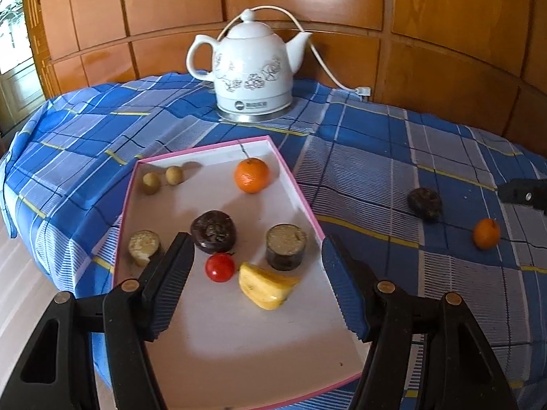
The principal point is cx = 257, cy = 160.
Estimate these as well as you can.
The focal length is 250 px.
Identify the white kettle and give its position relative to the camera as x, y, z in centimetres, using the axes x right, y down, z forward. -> (-1.4, -15.7, 38.7)
